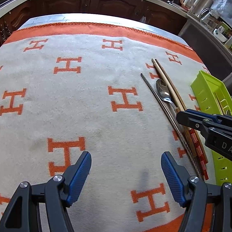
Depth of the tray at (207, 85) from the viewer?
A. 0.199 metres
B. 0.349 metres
A
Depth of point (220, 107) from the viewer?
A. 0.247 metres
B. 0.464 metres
A
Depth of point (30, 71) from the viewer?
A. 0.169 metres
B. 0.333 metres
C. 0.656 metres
A
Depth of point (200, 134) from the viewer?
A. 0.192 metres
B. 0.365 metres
A
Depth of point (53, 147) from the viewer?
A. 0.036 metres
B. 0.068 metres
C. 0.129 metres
C
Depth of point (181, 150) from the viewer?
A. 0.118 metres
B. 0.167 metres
B
